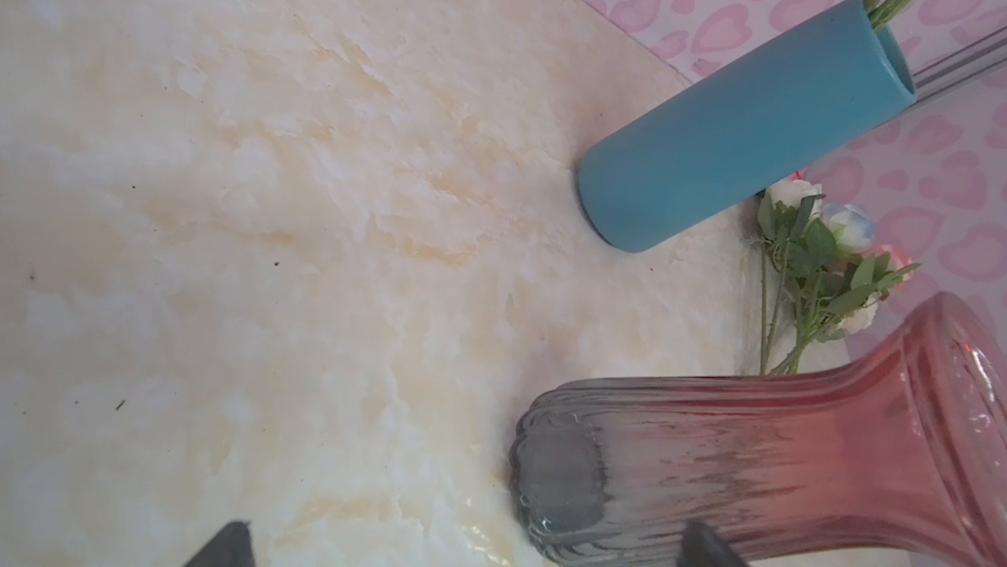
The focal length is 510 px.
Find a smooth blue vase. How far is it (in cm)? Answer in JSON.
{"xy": [825, 80], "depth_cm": 30.8}
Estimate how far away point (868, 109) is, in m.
0.306
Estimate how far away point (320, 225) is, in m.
0.293
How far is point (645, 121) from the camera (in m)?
0.406
